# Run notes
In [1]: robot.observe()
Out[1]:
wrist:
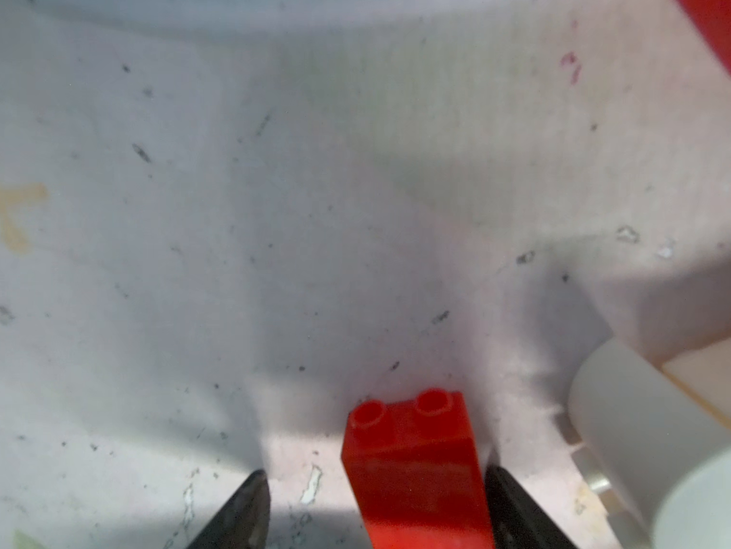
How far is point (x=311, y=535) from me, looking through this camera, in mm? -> The depth is 105 millimeters.
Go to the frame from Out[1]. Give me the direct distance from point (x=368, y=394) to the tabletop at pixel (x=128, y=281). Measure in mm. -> Best guess: 67 millimeters.
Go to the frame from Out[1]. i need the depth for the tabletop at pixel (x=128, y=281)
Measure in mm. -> The tabletop at pixel (x=128, y=281) sits about 83 millimeters away.
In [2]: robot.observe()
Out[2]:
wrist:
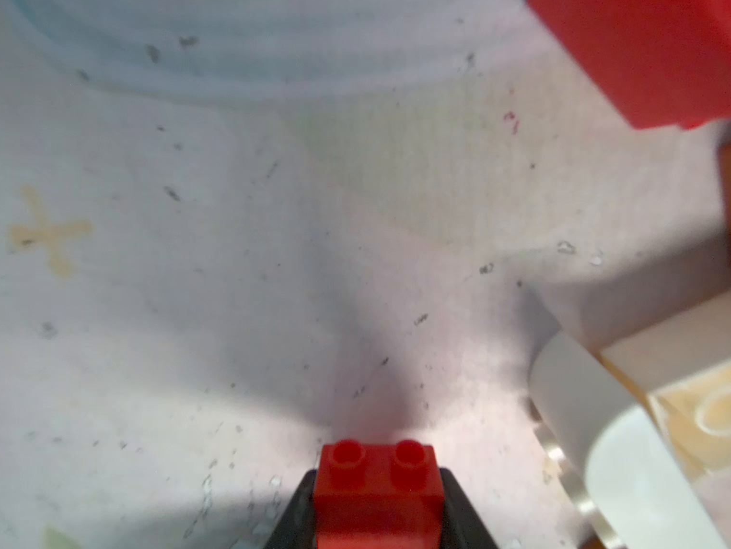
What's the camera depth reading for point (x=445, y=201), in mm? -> I'd say 84 millimeters.
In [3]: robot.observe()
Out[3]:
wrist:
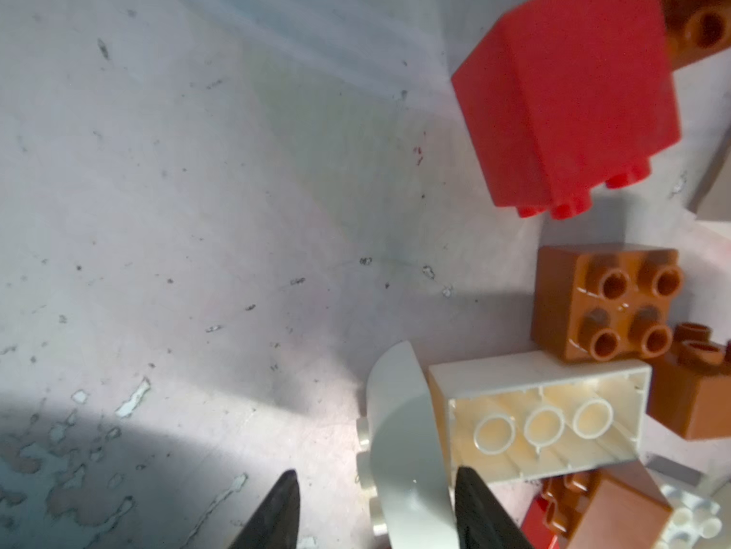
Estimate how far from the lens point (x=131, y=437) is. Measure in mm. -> It's roughly 110 millimeters from the lens.
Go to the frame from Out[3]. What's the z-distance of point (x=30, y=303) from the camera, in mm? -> I'd estimate 100 millimeters.
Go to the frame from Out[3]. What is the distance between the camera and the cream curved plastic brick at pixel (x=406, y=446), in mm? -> 81 millimeters from the camera.
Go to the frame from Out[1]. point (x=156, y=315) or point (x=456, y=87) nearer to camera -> Point (x=456, y=87) is closest.
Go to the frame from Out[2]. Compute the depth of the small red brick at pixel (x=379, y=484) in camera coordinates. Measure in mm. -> Somewhere near 76 millimeters.
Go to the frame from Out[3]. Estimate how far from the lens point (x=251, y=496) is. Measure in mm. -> Its depth is about 117 millimeters.
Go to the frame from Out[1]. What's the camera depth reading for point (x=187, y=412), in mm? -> Close to 94 millimeters.
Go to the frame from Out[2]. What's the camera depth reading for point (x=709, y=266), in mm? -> Point (x=709, y=266) sits about 84 millimeters away.
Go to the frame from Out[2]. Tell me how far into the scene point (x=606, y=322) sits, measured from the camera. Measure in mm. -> It's about 90 millimeters away.
